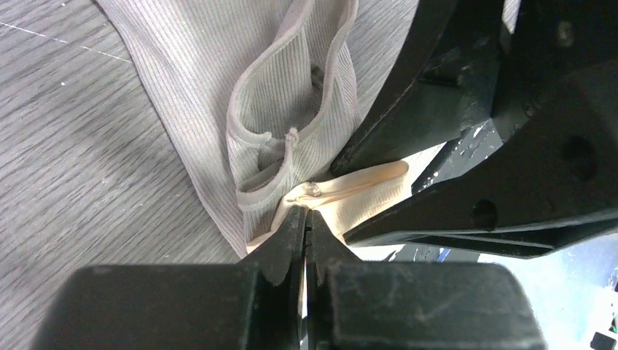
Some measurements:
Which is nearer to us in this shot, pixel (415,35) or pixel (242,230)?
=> Pixel (415,35) is the nearer one.
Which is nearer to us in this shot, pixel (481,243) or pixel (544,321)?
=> Pixel (481,243) is the nearer one.
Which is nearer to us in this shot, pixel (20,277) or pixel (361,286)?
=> Pixel (361,286) is the nearer one.
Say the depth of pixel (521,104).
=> About 0.104 m.
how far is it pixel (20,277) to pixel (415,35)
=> I'd say 0.158 m.
